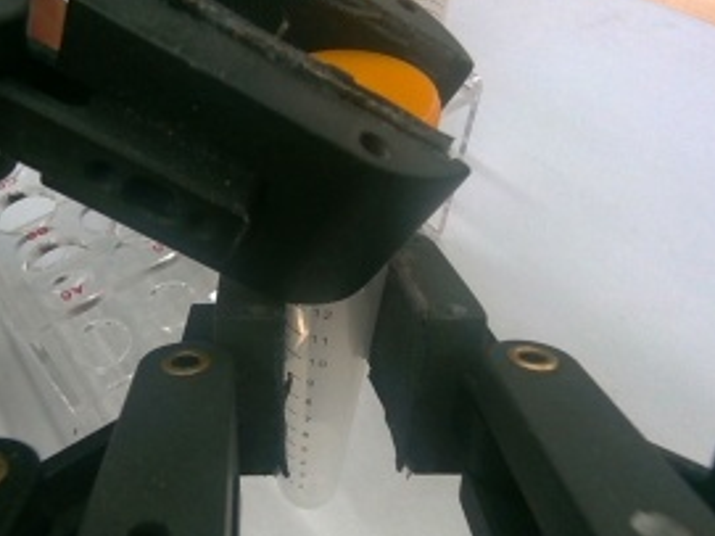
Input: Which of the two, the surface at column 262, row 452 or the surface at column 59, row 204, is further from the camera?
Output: surface at column 59, row 204
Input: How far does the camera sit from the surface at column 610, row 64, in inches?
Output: 13.0
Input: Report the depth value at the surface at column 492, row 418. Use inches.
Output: 2.9
